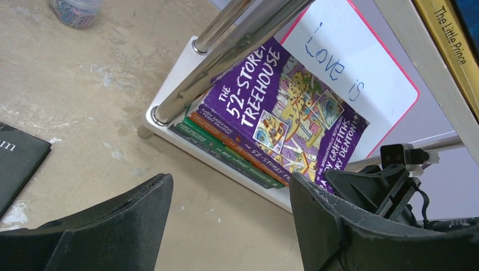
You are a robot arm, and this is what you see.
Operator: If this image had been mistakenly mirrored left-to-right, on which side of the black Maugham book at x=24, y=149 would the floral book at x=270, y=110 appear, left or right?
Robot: Left
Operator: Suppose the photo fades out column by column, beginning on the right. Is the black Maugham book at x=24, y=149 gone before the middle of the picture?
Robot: No
